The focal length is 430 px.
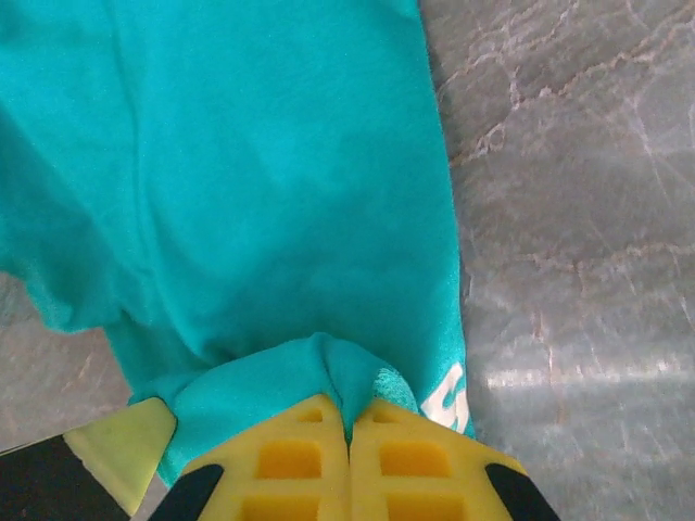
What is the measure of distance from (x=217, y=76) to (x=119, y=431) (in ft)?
0.42

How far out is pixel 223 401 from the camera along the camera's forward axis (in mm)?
147

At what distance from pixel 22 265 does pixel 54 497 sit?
10.1 centimetres

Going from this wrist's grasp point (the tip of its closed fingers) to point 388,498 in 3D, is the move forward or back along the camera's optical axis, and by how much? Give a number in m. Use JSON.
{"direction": "back", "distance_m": 0.037}

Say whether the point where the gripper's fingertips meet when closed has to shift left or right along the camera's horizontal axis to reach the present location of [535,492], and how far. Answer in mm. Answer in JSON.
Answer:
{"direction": "right", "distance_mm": 25}

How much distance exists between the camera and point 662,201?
0.358 feet

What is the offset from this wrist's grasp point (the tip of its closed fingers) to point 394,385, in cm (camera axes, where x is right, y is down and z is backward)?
(0.9, -0.6, -0.4)

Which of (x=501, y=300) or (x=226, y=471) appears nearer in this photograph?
(x=226, y=471)

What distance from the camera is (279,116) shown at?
134 millimetres

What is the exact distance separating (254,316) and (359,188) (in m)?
0.07

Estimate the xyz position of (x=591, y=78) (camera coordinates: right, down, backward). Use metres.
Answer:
(0.060, -0.045, -0.106)

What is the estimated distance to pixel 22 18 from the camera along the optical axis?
154 millimetres

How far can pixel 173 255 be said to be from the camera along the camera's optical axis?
0.532 feet

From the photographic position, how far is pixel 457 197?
5.08 inches

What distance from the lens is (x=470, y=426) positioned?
15.4 cm

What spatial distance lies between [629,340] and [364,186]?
0.09 m

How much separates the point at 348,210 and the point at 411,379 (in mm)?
57

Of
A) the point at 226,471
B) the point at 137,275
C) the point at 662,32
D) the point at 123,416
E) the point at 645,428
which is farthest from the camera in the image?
the point at 137,275

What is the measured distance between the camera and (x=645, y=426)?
0.13 metres

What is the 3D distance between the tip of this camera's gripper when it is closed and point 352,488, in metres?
0.04

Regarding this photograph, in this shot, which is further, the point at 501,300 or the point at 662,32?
the point at 501,300

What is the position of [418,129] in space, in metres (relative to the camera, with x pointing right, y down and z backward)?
(0.019, -0.036, -0.121)

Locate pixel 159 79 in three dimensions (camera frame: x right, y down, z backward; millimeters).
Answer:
(-65, -60, -142)

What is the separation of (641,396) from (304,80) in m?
0.14

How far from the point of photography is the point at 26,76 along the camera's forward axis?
159mm

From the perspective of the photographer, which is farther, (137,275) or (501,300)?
(137,275)

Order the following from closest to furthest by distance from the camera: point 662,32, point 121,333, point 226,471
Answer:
1. point 226,471
2. point 662,32
3. point 121,333
